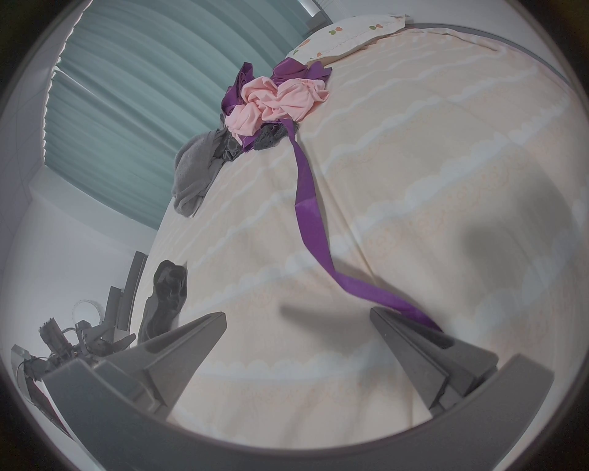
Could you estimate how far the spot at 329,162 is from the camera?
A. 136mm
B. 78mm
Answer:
A
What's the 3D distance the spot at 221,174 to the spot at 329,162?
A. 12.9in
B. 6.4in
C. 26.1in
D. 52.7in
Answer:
A
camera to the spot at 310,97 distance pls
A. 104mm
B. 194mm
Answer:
B
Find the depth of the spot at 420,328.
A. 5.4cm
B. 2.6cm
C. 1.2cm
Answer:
A
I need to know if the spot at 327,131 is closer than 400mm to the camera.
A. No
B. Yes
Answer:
B
